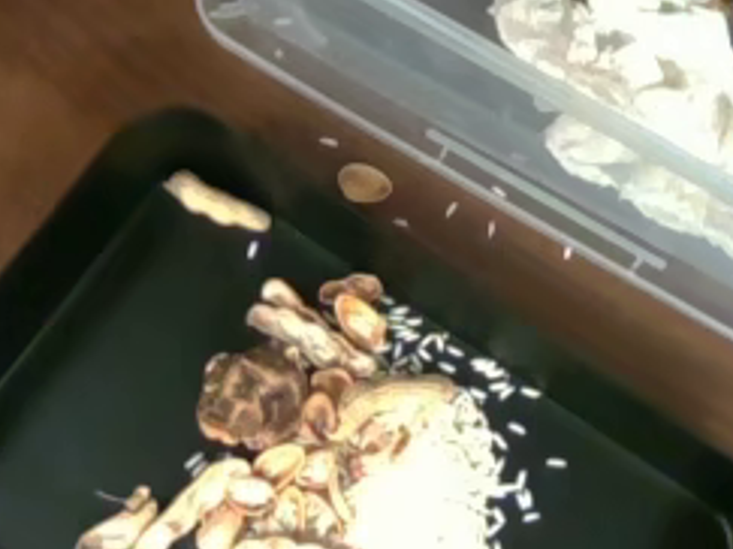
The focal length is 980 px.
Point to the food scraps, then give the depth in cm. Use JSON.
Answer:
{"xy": [321, 511], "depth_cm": 33.8}

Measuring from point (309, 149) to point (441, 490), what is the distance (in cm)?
13.4

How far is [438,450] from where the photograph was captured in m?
0.34

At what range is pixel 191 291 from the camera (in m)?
0.36

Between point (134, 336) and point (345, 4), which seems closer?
point (345, 4)

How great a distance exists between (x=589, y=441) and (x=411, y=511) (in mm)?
69

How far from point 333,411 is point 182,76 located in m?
0.14

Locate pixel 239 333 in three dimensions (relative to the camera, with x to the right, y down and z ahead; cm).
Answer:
(-4.4, 2.0, 35.4)

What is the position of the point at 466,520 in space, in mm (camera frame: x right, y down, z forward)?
(35, 84, 343)

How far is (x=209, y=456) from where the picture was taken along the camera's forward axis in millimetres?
344

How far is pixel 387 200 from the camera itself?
0.37 metres

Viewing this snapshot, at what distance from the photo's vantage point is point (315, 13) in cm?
34.9

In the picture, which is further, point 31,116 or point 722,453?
point 31,116

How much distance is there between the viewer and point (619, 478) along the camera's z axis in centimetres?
35.1

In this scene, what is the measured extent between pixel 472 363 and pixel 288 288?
2.82 inches

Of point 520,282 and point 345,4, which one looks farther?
point 520,282

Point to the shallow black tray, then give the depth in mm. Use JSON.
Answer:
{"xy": [49, 375], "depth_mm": 350}

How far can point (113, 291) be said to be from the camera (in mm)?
357

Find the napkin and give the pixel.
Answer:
(665, 104)

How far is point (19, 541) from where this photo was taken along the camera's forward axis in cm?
33.8
